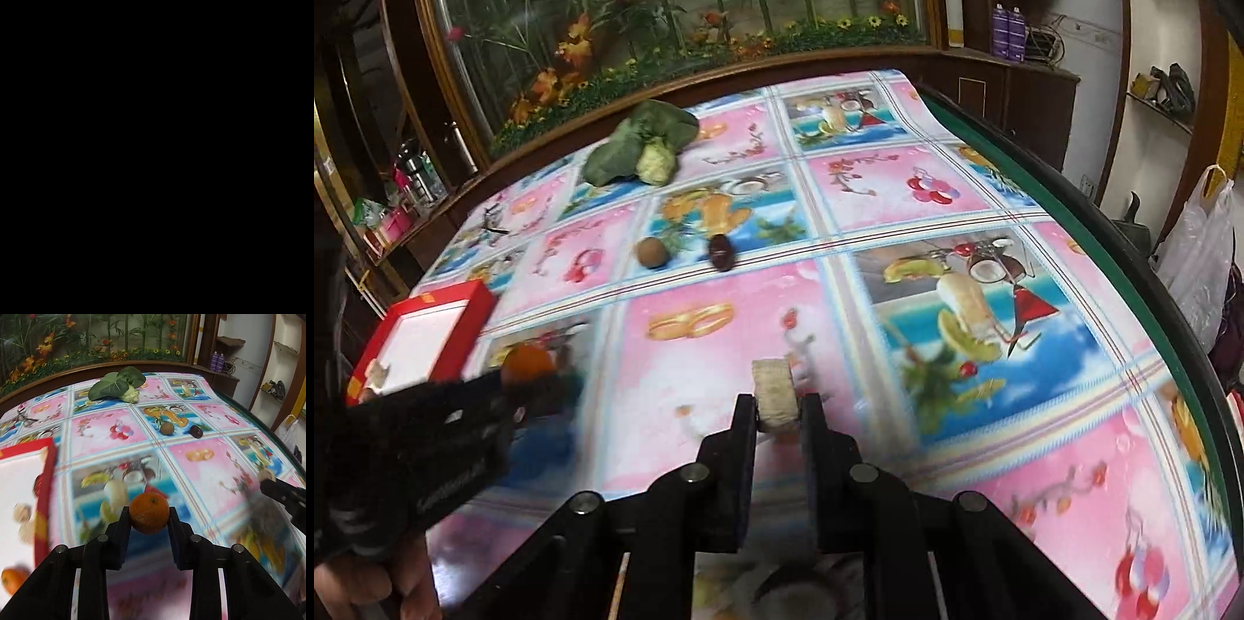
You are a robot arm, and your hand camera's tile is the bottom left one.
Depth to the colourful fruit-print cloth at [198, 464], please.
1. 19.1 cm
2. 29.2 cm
1
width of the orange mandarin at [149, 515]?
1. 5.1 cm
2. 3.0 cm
2
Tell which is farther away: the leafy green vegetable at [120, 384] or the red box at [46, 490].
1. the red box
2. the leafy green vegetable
2
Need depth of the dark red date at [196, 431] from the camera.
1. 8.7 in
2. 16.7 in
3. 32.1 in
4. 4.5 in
1
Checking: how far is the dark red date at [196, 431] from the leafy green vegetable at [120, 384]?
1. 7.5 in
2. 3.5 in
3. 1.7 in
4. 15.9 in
1
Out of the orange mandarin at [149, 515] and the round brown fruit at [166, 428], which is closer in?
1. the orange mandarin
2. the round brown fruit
1
